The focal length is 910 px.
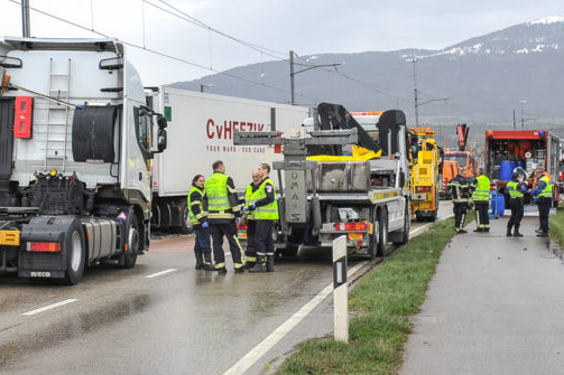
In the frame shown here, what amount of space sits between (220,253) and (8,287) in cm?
354

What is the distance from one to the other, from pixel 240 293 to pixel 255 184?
333 cm

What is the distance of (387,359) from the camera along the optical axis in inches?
289

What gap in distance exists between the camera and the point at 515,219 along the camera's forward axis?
2273 centimetres

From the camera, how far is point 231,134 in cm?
2819

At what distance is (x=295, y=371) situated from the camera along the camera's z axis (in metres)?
6.78

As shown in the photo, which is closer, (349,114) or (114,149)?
(114,149)

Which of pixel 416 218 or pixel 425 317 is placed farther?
pixel 416 218

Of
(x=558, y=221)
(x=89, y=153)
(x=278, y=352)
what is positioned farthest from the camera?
(x=558, y=221)

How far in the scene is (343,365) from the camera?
7.04m

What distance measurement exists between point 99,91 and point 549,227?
15241mm

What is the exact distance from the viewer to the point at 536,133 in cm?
3459

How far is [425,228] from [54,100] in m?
14.4

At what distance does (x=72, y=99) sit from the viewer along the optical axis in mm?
14535

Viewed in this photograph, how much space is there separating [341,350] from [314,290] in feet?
15.7

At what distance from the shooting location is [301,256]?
57.5 feet

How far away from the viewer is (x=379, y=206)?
17.1 m

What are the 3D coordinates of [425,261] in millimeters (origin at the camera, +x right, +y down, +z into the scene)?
(2425, 1252, 15707)

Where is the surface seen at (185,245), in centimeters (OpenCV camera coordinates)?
(-222, 134, 2093)

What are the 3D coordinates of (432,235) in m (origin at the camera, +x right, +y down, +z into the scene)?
(3.66, 1.17, 22.62)

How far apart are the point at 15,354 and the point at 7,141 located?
7290 millimetres

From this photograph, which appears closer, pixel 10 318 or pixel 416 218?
pixel 10 318

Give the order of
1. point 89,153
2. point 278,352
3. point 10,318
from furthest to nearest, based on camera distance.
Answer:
point 89,153
point 10,318
point 278,352
